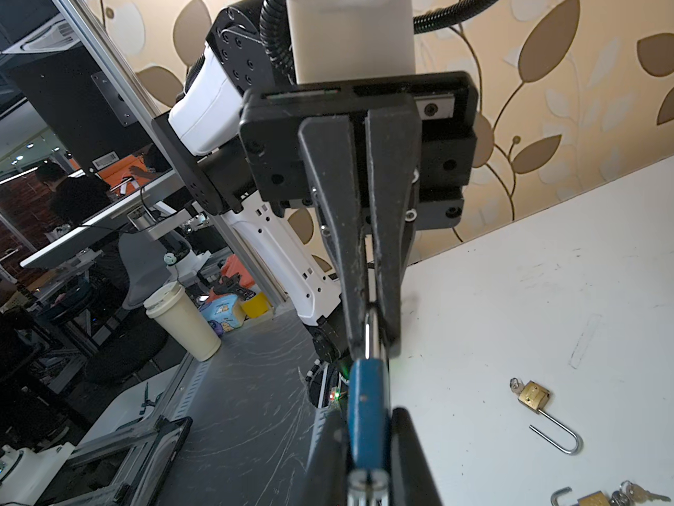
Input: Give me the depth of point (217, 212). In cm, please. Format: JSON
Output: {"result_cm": 45.9}
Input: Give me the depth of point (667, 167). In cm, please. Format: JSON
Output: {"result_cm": 60.0}
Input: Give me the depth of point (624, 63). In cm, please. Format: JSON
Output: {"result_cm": 60.7}
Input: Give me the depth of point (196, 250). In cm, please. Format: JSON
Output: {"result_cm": 160.3}
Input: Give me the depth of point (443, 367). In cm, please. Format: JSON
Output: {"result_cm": 54.3}
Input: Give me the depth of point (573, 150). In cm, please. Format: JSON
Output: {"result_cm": 69.7}
